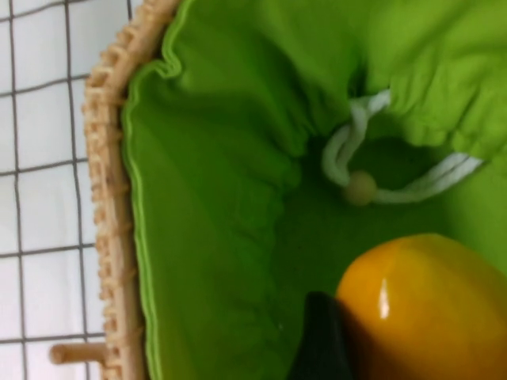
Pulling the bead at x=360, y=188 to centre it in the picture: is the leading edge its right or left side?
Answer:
Left.
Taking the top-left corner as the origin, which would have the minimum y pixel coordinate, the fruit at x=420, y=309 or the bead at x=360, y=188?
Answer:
The bead.
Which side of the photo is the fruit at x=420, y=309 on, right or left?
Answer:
Right.
